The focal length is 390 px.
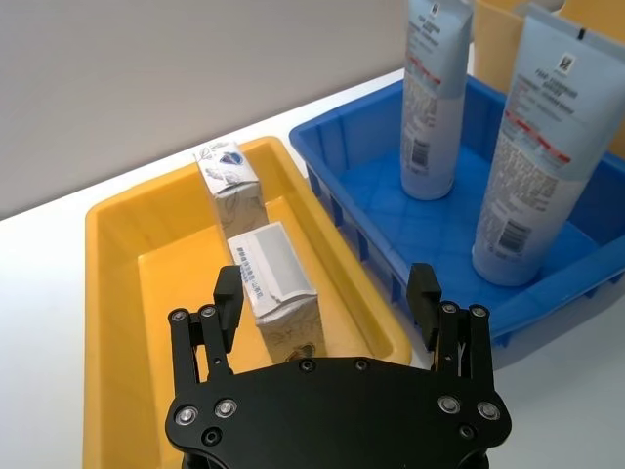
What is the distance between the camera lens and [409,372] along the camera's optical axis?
4.48 inches

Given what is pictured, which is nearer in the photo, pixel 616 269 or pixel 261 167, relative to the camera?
pixel 616 269

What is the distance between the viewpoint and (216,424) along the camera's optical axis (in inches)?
3.97

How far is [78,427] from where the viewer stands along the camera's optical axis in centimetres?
28.1

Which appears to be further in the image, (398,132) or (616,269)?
(398,132)

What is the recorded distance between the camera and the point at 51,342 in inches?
12.93

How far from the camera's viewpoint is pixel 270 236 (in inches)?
8.86

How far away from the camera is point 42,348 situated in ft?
1.07

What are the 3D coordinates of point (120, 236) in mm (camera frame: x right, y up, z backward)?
(-173, -2, -346)

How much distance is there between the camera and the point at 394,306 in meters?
0.30

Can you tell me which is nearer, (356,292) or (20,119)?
(356,292)

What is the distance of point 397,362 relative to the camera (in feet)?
0.67

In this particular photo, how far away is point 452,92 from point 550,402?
212mm

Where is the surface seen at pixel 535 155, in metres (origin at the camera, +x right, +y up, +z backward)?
(0.123, 0.043, -0.209)

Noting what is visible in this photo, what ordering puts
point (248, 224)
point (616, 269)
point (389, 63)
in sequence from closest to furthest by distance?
point (616, 269), point (248, 224), point (389, 63)

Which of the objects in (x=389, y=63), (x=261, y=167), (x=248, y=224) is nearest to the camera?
(x=248, y=224)

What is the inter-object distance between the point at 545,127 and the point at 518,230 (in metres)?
0.07

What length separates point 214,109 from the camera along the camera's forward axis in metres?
0.45

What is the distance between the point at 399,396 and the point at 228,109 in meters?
0.42

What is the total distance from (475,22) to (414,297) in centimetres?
32.7

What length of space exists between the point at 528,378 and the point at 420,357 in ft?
0.23

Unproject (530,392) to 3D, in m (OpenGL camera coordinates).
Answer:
(0.140, -0.101, -0.243)

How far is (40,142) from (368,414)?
43.9 cm
